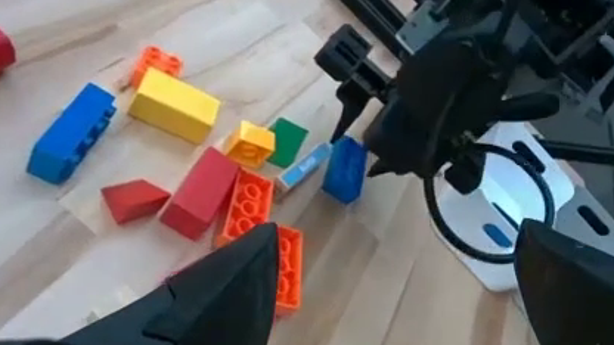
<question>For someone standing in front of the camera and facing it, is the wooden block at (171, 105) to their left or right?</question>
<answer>Right</answer>
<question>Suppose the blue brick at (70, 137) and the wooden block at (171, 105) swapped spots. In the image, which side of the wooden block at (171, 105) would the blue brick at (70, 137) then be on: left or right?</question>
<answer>Right</answer>
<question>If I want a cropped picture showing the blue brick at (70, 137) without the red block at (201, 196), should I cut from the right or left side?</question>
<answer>Right</answer>
